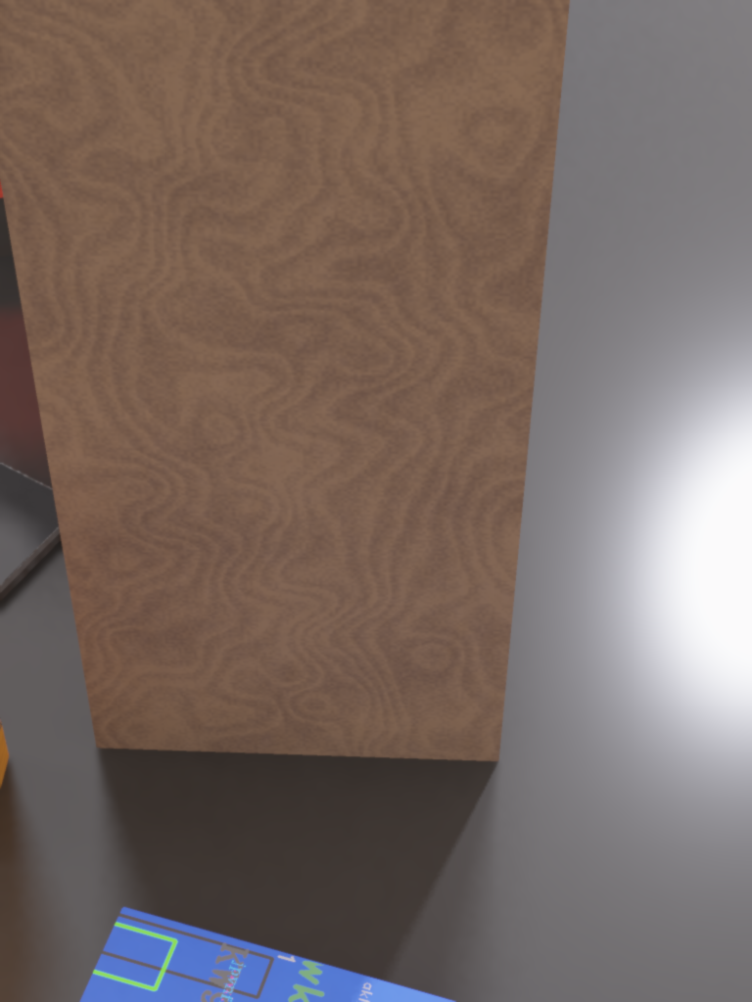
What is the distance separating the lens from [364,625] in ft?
2.57

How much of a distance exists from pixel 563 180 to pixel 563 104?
0.232 ft

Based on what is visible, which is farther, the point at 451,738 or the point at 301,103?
the point at 451,738

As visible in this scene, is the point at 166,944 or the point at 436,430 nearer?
the point at 436,430

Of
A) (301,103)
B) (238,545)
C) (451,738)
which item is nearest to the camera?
(301,103)

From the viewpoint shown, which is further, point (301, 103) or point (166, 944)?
point (166, 944)

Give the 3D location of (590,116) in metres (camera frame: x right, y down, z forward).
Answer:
(0.125, -0.224, 1.153)

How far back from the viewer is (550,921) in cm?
79.8

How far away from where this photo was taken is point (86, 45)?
584mm

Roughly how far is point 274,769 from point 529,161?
1.097 ft

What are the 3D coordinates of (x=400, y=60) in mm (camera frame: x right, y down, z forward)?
(7, -130, 584)

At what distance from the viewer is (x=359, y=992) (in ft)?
2.45

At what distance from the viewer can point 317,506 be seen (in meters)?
0.73

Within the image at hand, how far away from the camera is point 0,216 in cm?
104.7

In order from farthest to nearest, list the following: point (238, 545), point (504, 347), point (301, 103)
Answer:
point (238, 545) > point (504, 347) > point (301, 103)

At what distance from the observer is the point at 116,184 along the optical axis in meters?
0.62

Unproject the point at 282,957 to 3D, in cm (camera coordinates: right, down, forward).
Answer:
(-3.6, 17.5, 75.7)

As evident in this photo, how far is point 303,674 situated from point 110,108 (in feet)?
0.94

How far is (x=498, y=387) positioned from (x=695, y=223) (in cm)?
44.3

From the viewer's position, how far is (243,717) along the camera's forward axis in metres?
0.83

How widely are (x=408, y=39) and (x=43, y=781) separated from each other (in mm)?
395

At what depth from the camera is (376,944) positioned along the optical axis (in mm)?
790

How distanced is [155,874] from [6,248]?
1.307ft
